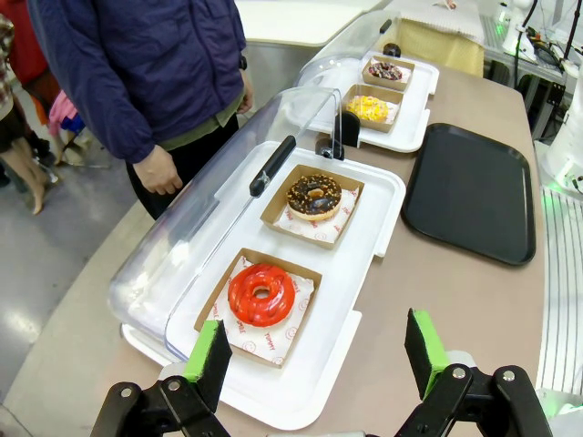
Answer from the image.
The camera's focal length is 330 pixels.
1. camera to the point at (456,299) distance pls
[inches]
17.6 in
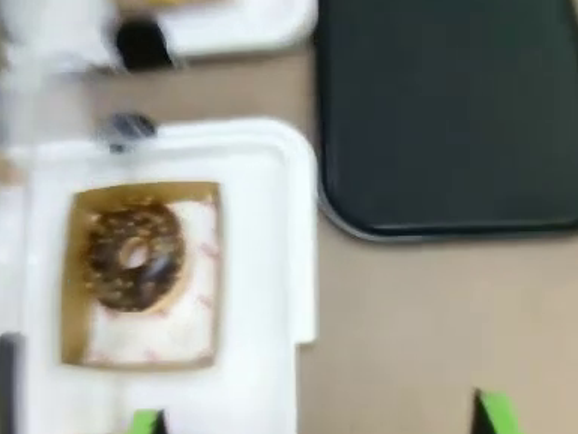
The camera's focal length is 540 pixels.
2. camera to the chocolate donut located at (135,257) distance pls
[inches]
16.4 in
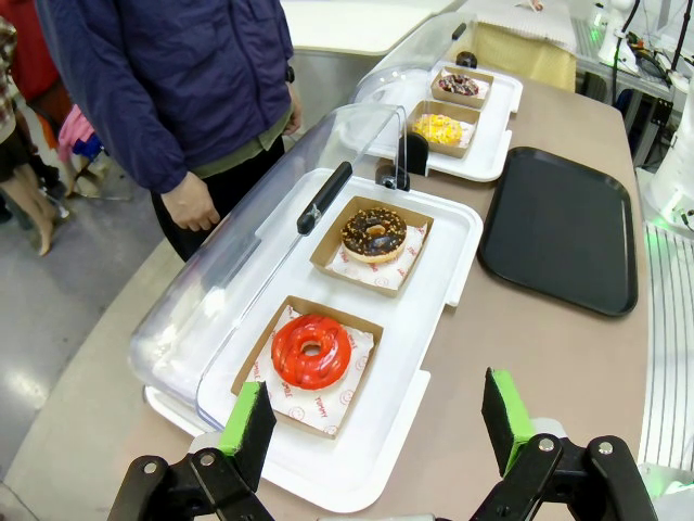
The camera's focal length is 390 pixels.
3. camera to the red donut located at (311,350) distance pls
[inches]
17.7 in
